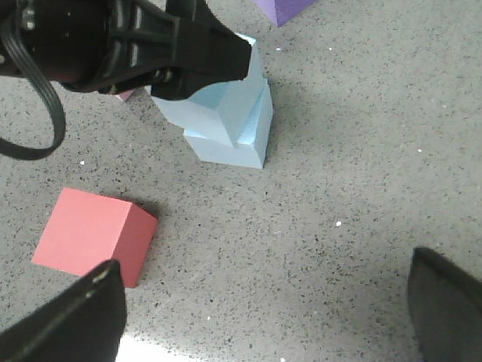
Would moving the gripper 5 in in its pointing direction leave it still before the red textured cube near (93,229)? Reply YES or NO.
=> YES.
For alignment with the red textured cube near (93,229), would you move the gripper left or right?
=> left
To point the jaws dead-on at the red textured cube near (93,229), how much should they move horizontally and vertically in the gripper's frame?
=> Left by 5.2 in; down by 3.5 in.
